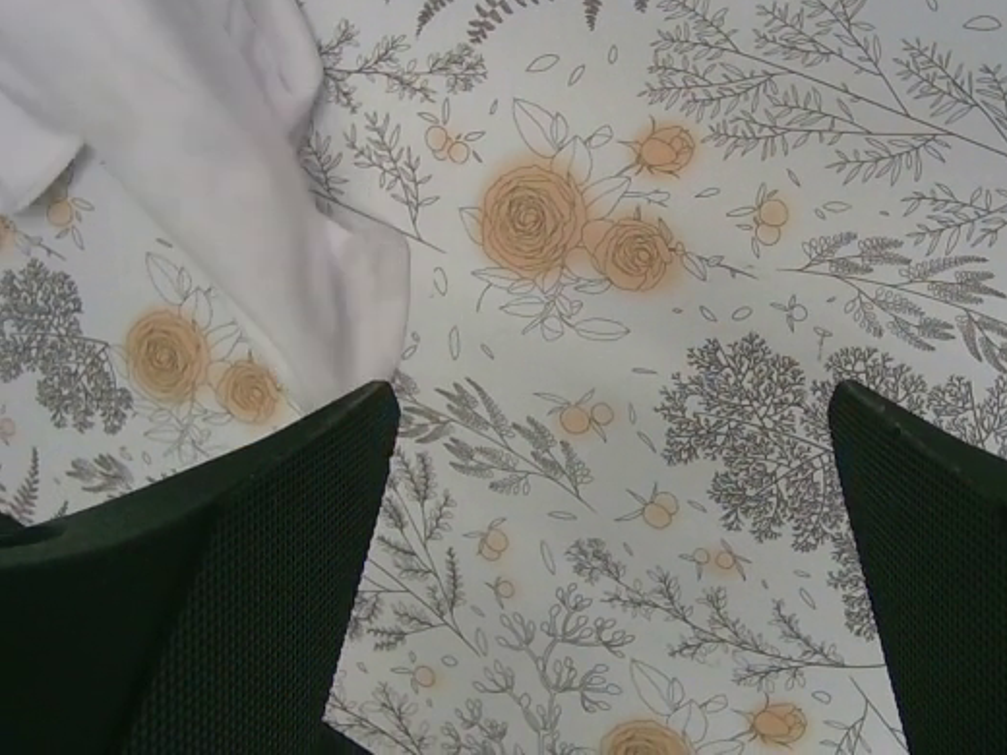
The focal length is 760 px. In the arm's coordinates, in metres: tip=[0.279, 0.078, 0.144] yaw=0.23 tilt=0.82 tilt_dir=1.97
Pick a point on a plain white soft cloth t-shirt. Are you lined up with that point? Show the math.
Plain white soft cloth t-shirt: pixel (159, 49)
Spot straight below the gripper: (680, 326)
Error right in the image ≈ -0.176 m
Error up in the image ≈ 0.098 m
Image right, in the arm's axes = (cos(yaw), sin(yaw)) = (cos(0.23), sin(0.23)) = (0.974, 0.228)
Image up, in the arm's axes = (-sin(yaw), cos(yaw)) = (-0.228, 0.974)
Move = error right * image right + error up * image up = -0.176 * (0.974, 0.228) + 0.098 * (-0.228, 0.974) = (-0.194, 0.055) m
Goal = tip + move = (0.279, 0.078) + (-0.194, 0.055) = (0.085, 0.133) m
Distance to move = sqrt((-0.194)^2 + 0.055^2) = 0.202 m
Lined up (within 0.02 m)? 0.202 >= 0.02, so no
